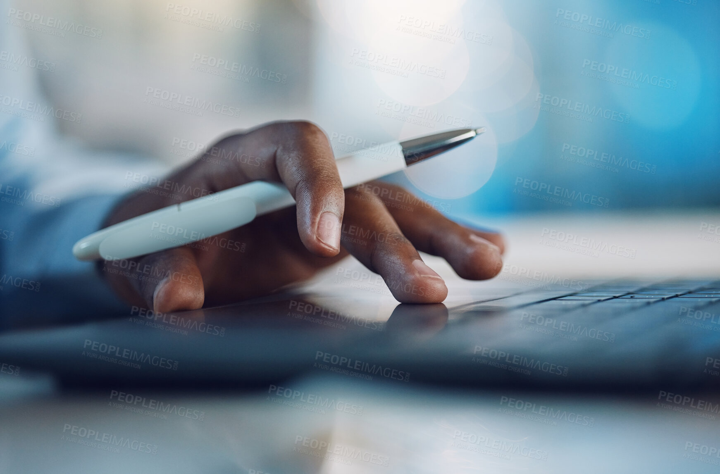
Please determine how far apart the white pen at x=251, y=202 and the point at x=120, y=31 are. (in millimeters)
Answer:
140 millimeters.
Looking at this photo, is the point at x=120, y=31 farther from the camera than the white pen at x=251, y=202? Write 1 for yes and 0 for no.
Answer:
1
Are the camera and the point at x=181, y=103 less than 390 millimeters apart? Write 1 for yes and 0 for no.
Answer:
1
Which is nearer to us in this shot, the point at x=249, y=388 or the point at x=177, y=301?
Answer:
The point at x=249, y=388.
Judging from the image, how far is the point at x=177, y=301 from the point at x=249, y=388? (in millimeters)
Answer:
67 millimeters.
